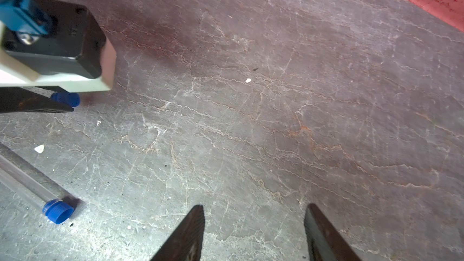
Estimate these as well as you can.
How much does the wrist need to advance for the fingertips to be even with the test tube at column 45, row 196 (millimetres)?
65 mm

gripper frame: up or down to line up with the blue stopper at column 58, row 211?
Down

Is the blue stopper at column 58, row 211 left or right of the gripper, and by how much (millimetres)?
Left 185 mm

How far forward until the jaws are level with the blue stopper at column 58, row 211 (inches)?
2.0 in

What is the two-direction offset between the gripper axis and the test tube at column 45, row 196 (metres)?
Left 0.210 m; down 0.062 m

